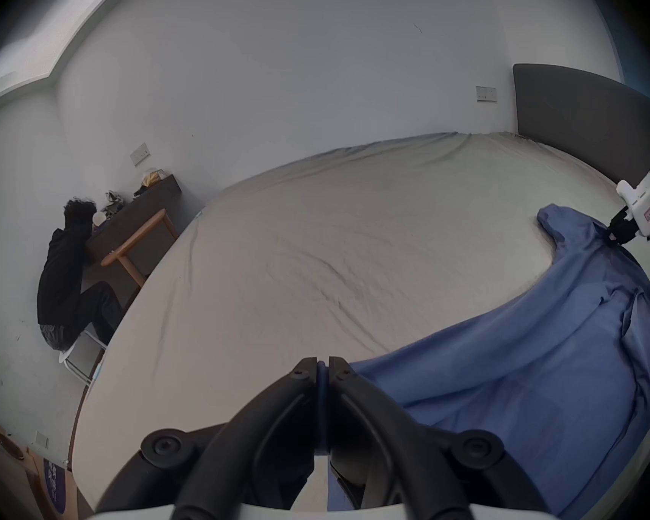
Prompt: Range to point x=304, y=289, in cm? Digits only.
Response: 34.9

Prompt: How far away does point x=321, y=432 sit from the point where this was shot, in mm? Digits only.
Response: 81

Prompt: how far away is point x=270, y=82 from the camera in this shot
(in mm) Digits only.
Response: 824

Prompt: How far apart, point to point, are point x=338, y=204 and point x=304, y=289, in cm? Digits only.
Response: 29.0

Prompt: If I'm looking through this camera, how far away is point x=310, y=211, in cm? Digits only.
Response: 56.8

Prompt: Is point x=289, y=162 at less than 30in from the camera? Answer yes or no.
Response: No.

